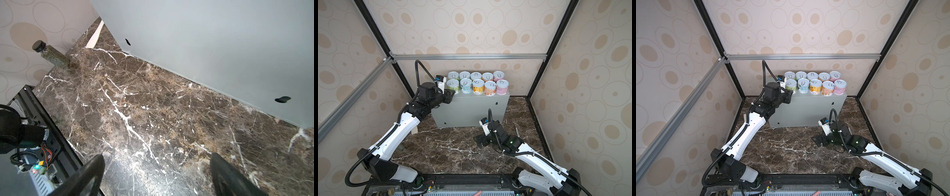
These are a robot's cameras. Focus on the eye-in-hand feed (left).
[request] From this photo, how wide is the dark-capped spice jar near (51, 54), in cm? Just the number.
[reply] 5.2
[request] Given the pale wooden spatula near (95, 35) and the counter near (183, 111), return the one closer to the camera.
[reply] counter
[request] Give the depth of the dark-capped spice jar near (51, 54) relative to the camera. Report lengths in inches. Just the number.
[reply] 16.6
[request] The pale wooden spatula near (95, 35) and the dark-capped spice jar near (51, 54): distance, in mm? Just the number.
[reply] 188
